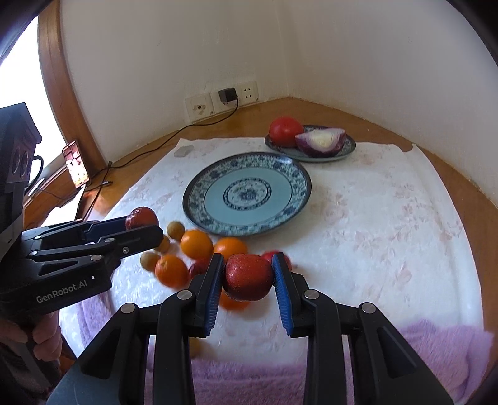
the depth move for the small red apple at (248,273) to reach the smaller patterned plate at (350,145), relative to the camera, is farther
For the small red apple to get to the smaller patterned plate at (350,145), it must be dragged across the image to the right.
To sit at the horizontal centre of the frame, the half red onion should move left.
